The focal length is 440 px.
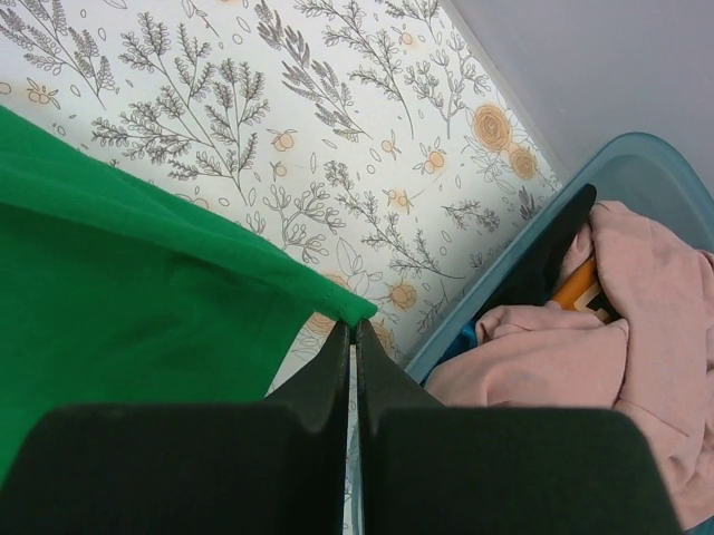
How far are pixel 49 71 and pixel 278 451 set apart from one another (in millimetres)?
274

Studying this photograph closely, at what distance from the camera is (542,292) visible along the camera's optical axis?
255mm

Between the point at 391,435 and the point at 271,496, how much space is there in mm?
10

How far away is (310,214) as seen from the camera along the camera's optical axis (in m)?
0.281

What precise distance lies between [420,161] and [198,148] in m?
0.154

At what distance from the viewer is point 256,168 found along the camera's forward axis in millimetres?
269

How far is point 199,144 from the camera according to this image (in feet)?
0.839

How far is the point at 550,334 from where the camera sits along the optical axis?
0.229 metres

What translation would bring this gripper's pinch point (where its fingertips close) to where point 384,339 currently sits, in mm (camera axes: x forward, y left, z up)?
(145, -19, -26)

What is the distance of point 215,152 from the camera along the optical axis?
259 mm

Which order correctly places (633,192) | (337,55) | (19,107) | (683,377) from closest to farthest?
1. (19,107)
2. (683,377)
3. (337,55)
4. (633,192)

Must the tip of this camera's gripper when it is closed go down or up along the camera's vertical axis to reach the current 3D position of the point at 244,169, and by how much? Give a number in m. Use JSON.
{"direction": "up", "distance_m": 0.081}

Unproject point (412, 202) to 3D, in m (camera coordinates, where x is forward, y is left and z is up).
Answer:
(0.315, -0.039, 0.050)

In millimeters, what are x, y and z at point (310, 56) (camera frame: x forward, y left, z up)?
(292, 31, 145)

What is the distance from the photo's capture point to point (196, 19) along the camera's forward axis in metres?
0.263

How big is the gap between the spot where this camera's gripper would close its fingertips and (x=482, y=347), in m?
0.107

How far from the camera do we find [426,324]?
12.17 inches

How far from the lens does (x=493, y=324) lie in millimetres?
243

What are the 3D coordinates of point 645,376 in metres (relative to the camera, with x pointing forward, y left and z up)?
(0.229, -0.152, -0.055)

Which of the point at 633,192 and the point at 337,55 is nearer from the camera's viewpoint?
the point at 337,55

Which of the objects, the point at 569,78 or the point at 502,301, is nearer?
the point at 502,301

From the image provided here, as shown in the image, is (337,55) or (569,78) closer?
(337,55)

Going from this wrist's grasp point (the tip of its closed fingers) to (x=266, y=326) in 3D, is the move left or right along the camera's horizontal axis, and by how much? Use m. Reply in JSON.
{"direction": "left", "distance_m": 0.052}

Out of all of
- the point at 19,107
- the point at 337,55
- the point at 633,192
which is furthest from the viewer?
the point at 633,192

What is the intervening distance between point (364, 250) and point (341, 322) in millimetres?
158

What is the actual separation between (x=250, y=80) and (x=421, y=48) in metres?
0.140

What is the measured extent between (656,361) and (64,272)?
312 millimetres
